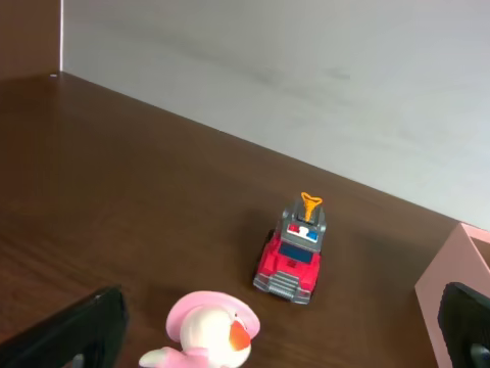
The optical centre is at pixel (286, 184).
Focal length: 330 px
Tell me where the toy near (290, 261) is, measured from the fingertips: x, y, z in inches, camera axes x forward, y left, z up.

(8.6, -0.2, -1.5)

